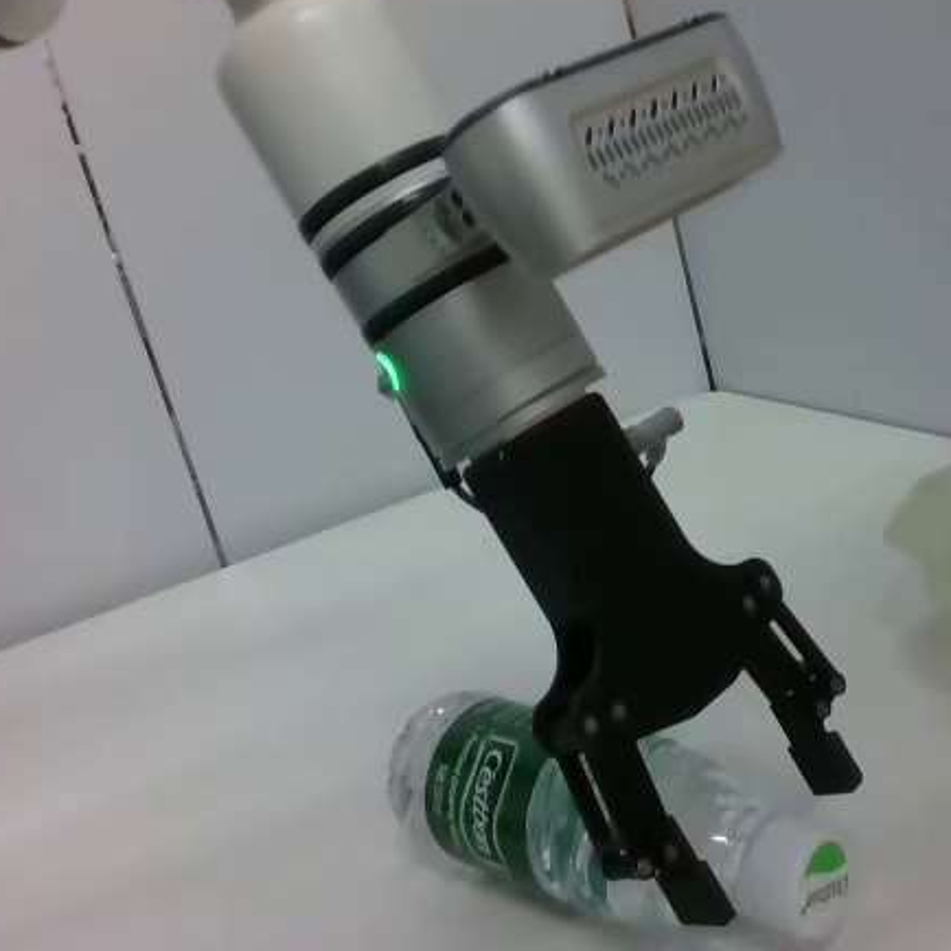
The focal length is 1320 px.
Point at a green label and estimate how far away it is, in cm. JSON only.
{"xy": [487, 763], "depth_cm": 45.6}
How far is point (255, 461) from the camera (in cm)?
93.9
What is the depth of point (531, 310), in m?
0.367
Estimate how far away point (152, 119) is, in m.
0.872
